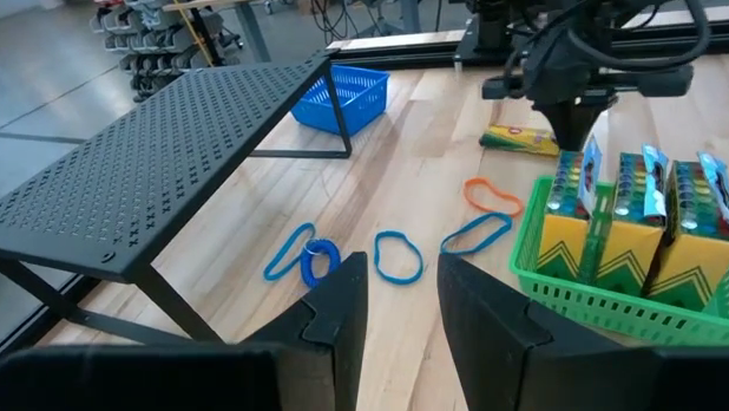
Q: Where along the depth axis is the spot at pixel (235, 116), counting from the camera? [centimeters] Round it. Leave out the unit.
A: 36
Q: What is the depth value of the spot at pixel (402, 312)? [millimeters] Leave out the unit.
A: 325
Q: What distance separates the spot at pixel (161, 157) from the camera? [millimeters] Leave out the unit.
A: 337
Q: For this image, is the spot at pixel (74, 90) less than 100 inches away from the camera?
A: no
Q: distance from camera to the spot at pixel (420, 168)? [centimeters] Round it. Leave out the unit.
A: 47
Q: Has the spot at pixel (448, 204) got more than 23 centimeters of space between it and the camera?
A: yes
